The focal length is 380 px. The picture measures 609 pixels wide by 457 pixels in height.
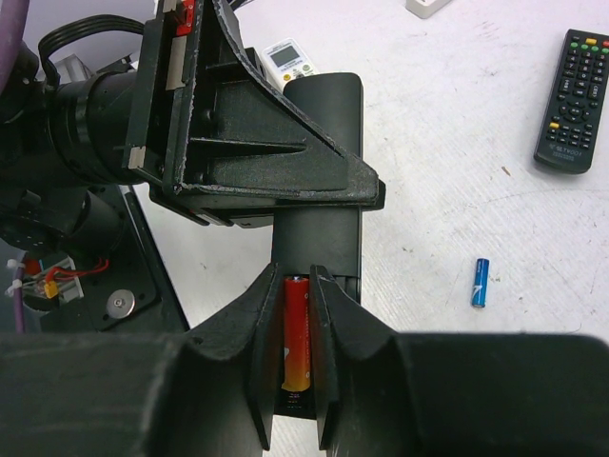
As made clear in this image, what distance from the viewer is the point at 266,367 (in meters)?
0.09

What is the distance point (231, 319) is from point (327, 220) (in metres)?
0.08

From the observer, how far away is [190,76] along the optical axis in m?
0.16

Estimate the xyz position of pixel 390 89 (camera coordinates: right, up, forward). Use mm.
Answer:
(102, 158, 431)

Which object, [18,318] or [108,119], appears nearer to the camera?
[108,119]

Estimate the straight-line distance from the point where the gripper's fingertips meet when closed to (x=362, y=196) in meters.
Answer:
0.04

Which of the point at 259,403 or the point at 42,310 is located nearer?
the point at 259,403

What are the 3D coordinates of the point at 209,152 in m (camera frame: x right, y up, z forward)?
(-0.040, 0.032, 0.163)

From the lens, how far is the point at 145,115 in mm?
157

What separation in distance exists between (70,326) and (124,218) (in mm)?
119

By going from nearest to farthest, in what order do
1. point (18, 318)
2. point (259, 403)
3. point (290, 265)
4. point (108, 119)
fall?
point (259, 403)
point (290, 265)
point (108, 119)
point (18, 318)

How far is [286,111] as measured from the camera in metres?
0.16

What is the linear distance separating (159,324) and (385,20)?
44.8 centimetres

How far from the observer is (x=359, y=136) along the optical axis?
0.17m

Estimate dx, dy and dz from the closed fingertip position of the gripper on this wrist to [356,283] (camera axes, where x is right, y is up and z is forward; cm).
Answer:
(2.5, -0.4, 0.2)

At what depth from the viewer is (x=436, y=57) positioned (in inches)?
17.31

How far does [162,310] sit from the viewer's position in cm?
36.7

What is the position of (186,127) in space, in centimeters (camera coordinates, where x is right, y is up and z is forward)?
(-4.9, 4.2, 15.6)

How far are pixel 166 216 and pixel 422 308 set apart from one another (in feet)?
0.92

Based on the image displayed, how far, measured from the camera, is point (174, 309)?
1.200 feet

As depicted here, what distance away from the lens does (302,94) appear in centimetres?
17.5

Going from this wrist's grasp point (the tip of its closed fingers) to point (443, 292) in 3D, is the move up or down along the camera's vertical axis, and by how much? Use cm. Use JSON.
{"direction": "down", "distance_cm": 4.0}

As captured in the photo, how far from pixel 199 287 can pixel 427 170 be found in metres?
0.26

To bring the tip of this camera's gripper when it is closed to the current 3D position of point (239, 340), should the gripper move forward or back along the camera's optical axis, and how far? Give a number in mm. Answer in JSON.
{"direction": "back", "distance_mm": 74}

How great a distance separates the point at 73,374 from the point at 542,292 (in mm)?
375

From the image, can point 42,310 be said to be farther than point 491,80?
No

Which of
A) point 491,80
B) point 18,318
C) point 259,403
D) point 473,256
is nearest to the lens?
point 259,403
